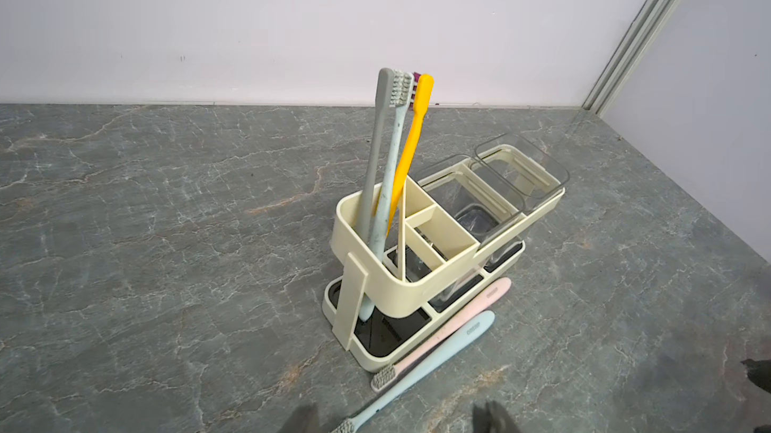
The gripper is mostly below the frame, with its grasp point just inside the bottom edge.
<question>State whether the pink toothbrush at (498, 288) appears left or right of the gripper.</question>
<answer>right</answer>
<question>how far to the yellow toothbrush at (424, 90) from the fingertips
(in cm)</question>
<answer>20 centimeters</answer>
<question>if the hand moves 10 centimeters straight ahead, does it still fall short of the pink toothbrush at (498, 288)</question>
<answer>yes</answer>
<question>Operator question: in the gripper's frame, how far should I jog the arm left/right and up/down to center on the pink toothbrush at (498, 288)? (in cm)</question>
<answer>11 centimeters right, 13 centimeters down</answer>
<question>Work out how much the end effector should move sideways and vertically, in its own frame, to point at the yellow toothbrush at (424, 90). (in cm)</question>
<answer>2 centimeters right, 5 centimeters up</answer>
